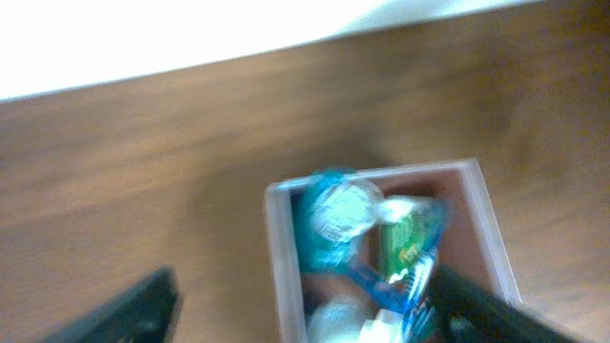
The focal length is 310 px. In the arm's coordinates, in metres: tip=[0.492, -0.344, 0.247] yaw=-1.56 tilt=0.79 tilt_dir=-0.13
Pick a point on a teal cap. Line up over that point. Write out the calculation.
Teal cap: pixel (332, 214)
Spot straight below the gripper: (272, 276)
Error right in the image ≈ 0.024 m
Error up in the image ≈ 0.034 m
Image right, in the arm's axes = (cos(yaw), sin(yaw)) = (cos(-1.56), sin(-1.56)) = (0.011, -1.000)
Image up, in the arm's axes = (-sin(yaw), cos(yaw)) = (1.000, 0.011)
Move = error right × image right + error up × image up = 0.024 × (0.011, -1.000) + 0.034 × (1.000, 0.011) = (0.034, -0.024) m
Goal = tip + move = (0.492, -0.344) + (0.034, -0.024) = (0.526, -0.368) m
Distance to move = √(0.034² + (-0.024)²) = 0.042 m
Lined up before moving (within 0.02 m)? 0.042 ≥ 0.02, so no
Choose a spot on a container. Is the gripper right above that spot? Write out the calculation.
Container: pixel (284, 276)
Spot straight below the gripper: (272, 276)
Error right in the image ≈ 0.007 m
Error up in the image ≈ 0.000 m
Image right, in the arm's axes = (cos(yaw), sin(yaw)) = (cos(-1.56), sin(-1.56)) = (0.011, -1.000)
Image up, in the arm's axes = (-sin(yaw), cos(yaw)) = (1.000, 0.011)
Move = error right × image right + error up × image up = 0.007 × (0.011, -1.000) + 0.000 × (1.000, 0.011) = (0.000, -0.007) m
Goal = tip + move = (0.492, -0.344) + (0.000, -0.007) = (0.492, -0.351) m
Distance to move = √(0.000² + (-0.007)²) = 0.007 m
Lined up (within 0.02 m)? 0.007 < 0.02, so yes
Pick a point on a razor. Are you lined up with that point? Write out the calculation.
Razor: pixel (370, 280)
Spot straight below the gripper: (272, 276)
Error right in the image ≈ 0.107 m
Error up in the image ≈ -0.003 m
Image right, in the arm's axes = (cos(yaw), sin(yaw)) = (cos(-1.56), sin(-1.56)) = (0.011, -1.000)
Image up, in the arm's axes = (-sin(yaw), cos(yaw)) = (1.000, 0.011)
Move = error right × image right + error up × image up = 0.107 × (0.011, -1.000) + (-0.003) × (1.000, 0.011) = (-0.002, -0.107) m
Goal = tip + move = (0.492, -0.344) + (-0.002, -0.107) = (0.490, -0.451) m
Distance to move = √((-0.002)² + (-0.107)²) = 0.107 m
Lined up (within 0.02 m)? 0.107 ≥ 0.02, so no
